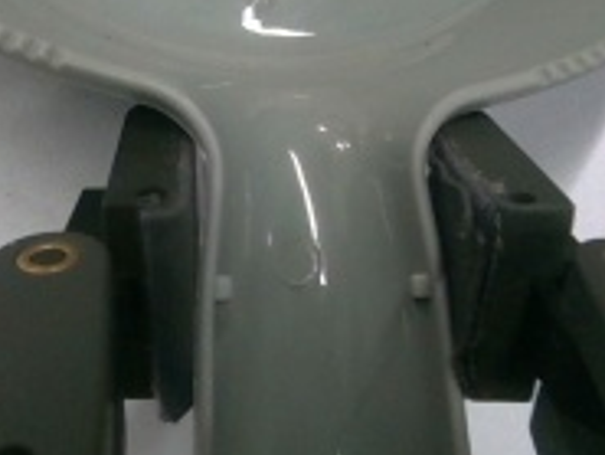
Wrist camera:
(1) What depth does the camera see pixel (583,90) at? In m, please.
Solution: 0.143 meters
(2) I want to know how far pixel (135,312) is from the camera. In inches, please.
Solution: 3.2 inches
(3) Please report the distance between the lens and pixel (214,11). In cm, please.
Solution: 12.0 centimeters
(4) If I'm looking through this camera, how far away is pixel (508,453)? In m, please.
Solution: 0.126 meters
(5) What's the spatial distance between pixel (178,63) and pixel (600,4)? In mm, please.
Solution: 68 millimeters
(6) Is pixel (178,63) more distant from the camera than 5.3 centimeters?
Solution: yes
